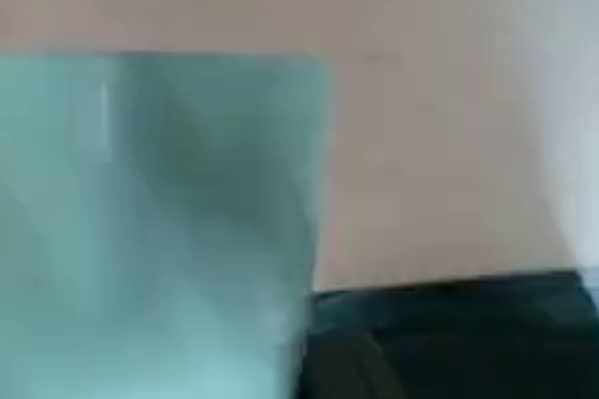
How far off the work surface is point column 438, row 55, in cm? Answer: 0.0
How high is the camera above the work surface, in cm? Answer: 15.2
